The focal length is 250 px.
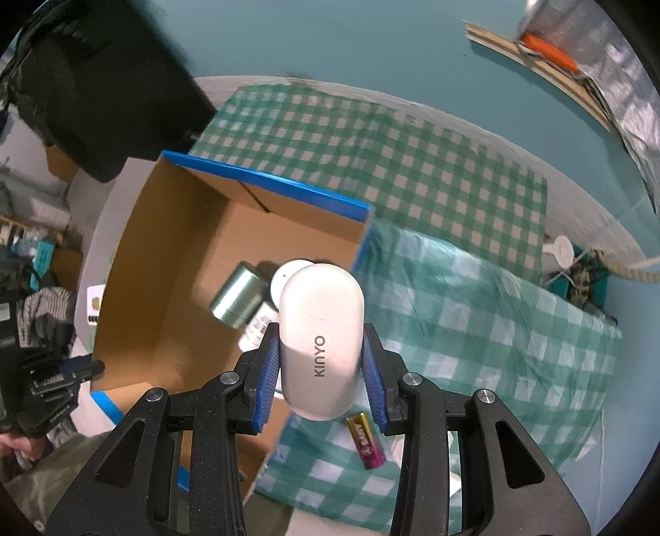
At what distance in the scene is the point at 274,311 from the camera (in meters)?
0.246

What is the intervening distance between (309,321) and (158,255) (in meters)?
0.250

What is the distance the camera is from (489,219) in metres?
0.572

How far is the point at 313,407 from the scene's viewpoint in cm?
10.8

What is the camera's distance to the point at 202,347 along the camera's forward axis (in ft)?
0.936

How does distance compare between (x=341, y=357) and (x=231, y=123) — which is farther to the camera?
(x=231, y=123)

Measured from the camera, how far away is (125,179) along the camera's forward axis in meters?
0.368

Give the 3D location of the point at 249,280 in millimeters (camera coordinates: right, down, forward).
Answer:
(-68, 13, 244)

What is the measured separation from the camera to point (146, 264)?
0.249 meters

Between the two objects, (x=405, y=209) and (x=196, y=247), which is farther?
(x=405, y=209)

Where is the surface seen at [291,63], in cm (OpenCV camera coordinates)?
(-8.7, -64.9, 61.9)

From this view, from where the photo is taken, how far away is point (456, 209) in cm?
59.4

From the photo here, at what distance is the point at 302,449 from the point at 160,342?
23.7cm

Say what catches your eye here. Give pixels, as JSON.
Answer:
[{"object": "dark bag", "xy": [103, 90]}]

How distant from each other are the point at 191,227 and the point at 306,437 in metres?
0.298

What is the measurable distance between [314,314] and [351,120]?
73.1 cm

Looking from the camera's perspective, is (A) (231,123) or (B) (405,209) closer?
(B) (405,209)

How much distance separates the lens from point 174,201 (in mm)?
256
